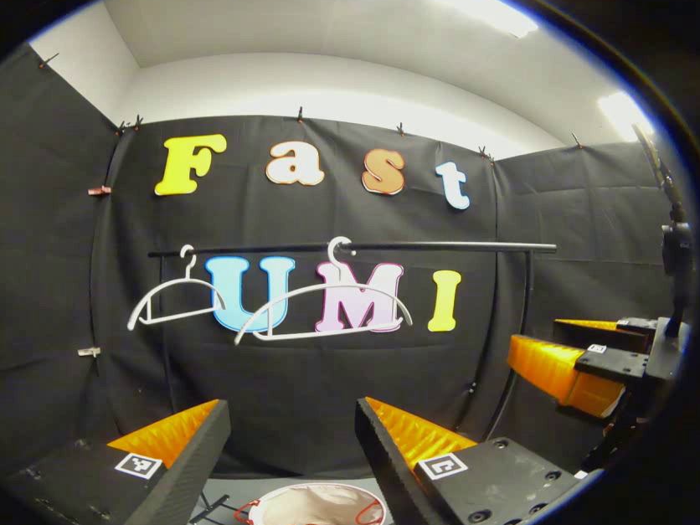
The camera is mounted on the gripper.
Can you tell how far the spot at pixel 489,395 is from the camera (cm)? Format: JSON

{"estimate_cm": 113.5}

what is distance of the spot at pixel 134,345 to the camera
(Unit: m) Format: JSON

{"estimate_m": 0.777}

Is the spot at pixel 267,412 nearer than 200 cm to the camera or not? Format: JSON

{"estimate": true}

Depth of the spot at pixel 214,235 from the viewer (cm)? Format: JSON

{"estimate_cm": 92.6}

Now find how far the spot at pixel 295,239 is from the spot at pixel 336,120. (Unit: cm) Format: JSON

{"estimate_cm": 71.9}

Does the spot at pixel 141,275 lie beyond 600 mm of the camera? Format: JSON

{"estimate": true}

